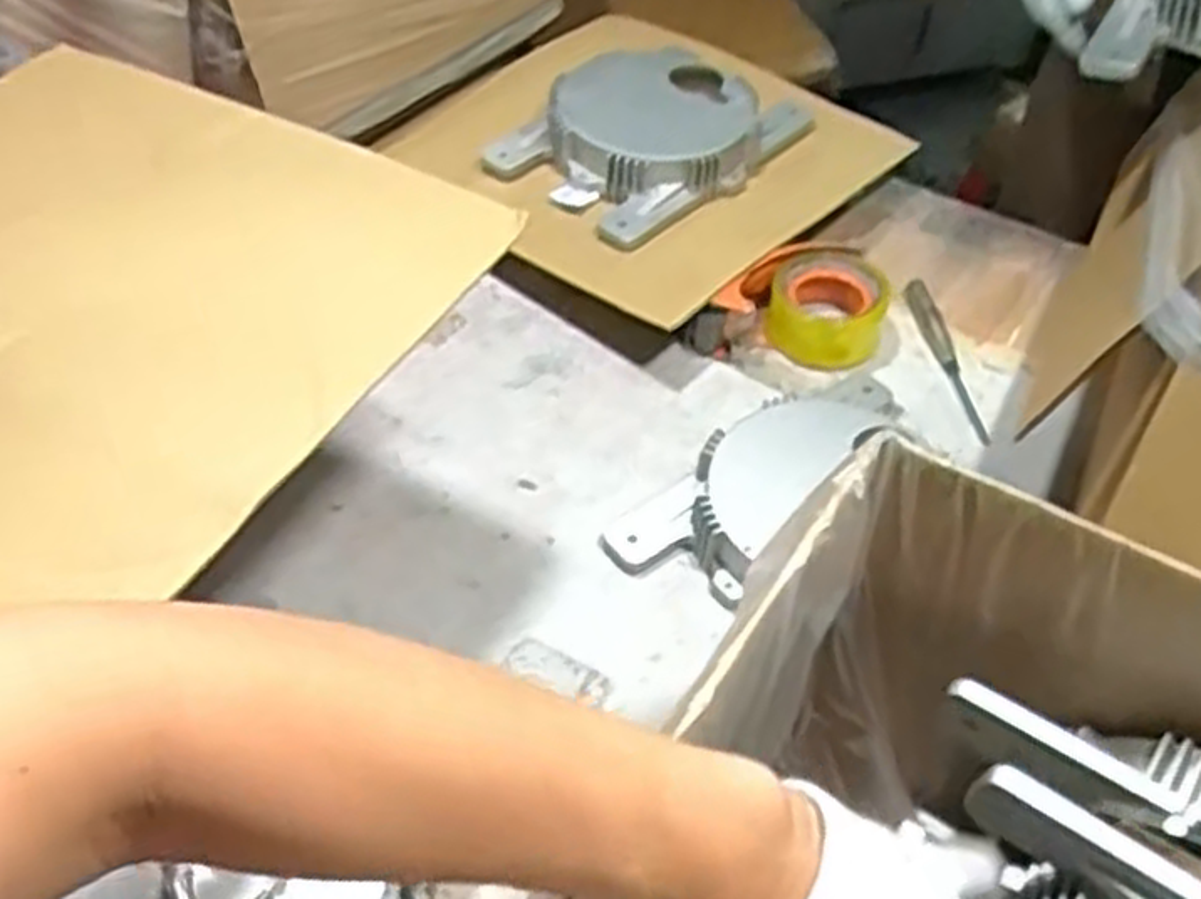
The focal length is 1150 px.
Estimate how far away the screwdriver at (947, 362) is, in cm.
95.9
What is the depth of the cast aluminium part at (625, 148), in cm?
103.5
